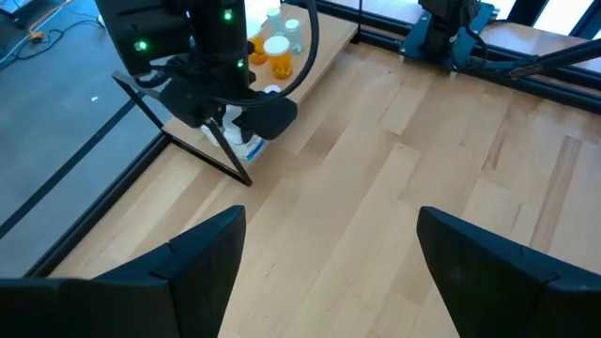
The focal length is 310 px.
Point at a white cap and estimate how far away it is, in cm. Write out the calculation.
Location: (276, 46)
Opposite edges: (264, 46), (289, 46)
Size in pixels = 289 − 264 = 25 px
Physical size ≈ 4.4 cm
Distance from the camera = focal length × physical size ÷ size in pixels = 310 × 4.4 ÷ 25 = 54.6 cm
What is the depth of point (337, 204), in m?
0.50
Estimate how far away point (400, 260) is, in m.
0.44
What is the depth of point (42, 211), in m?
1.59
